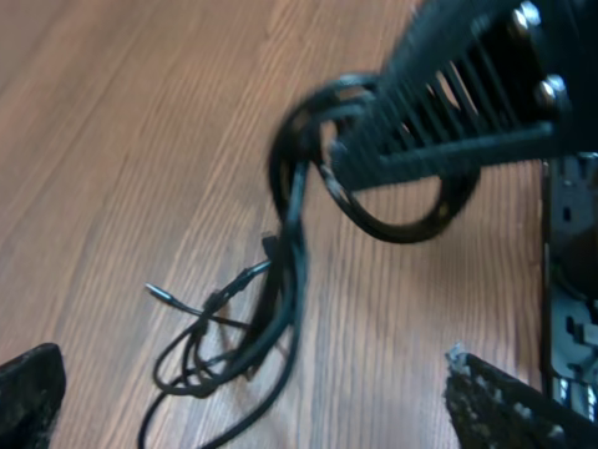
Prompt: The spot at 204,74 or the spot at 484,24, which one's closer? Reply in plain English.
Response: The spot at 484,24 is closest.

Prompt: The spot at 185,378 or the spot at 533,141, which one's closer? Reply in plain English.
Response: The spot at 533,141 is closest.

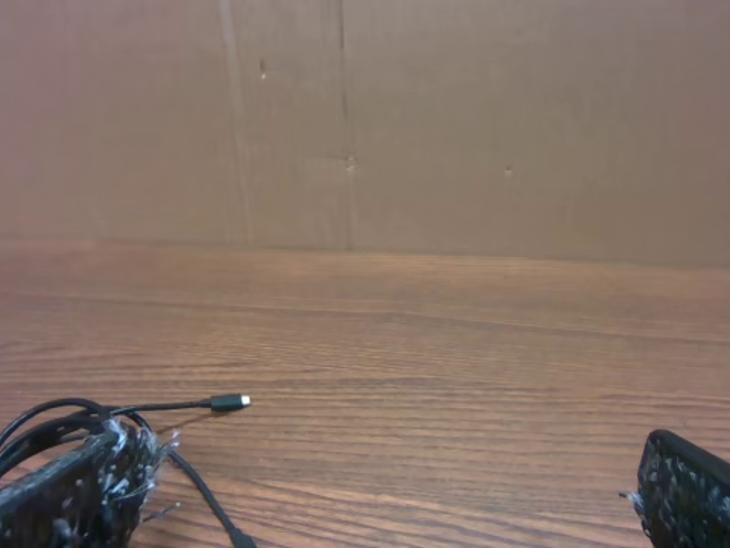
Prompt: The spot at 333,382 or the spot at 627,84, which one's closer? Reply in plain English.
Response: The spot at 333,382 is closest.

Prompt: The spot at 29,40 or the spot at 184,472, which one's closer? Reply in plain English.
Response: The spot at 184,472 is closest.

